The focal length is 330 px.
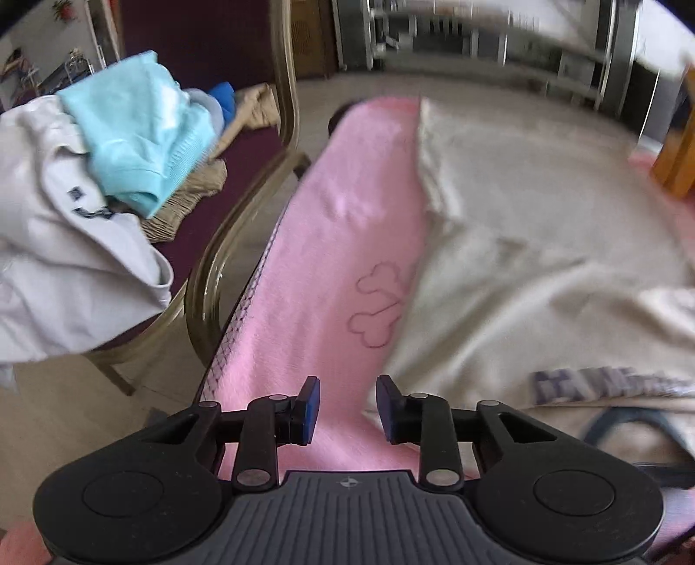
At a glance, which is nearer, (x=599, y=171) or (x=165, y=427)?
(x=165, y=427)

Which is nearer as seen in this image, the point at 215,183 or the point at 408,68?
the point at 215,183

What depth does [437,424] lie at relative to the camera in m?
0.083

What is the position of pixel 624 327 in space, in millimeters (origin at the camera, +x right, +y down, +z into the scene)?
(220, 17, 189)

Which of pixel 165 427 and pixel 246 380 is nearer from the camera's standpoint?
pixel 165 427

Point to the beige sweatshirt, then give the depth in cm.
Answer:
(521,243), 24.5 cm

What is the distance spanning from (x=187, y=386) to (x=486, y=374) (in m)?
0.591

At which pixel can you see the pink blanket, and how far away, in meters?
(329, 243), 0.274 meters

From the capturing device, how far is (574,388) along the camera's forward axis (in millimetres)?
168

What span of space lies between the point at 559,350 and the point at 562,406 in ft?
0.128

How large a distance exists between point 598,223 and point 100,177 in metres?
0.458

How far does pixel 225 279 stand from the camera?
0.264 m

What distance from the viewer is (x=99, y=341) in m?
0.188

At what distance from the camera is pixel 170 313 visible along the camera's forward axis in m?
0.235

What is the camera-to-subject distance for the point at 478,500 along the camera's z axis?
0.167 ft

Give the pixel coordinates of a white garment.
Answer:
[65,251]

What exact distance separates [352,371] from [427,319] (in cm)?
5.9

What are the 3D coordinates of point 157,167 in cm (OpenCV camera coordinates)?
(-13.0, -9.3, 17.5)

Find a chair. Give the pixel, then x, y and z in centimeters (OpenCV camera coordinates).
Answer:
(205,279), at (-12.0, -2.2, 24.7)

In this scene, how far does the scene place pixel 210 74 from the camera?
35.2 cm

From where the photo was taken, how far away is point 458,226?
25.8 centimetres
